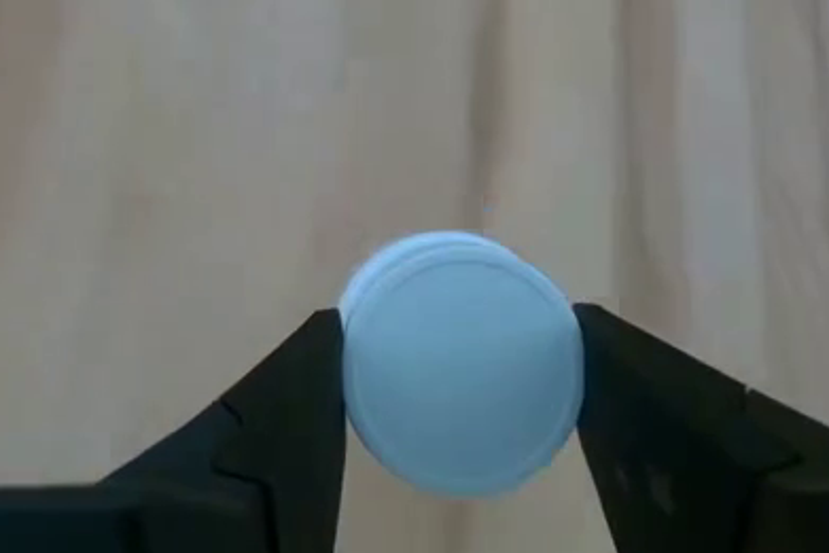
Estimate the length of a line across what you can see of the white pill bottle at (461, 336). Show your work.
True size ≈ 3.7 cm
Opposite edges: (454, 232), (473, 496)
Apparent size = √((473 − 454)² + (496 − 232)²) = 265 px
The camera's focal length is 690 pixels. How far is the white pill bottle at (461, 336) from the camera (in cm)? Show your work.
Depth = focal length × true size ÷ apparent size = 690 × 3.7 ÷ 265 = 9.6 cm
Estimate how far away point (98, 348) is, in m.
0.197
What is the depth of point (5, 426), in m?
0.190
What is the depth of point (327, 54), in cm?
22.7
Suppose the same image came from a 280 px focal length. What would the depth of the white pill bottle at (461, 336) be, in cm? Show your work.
Depth = focal length × true size ÷ apparent size = 280 × 3.7 ÷ 265 = 3.9 cm
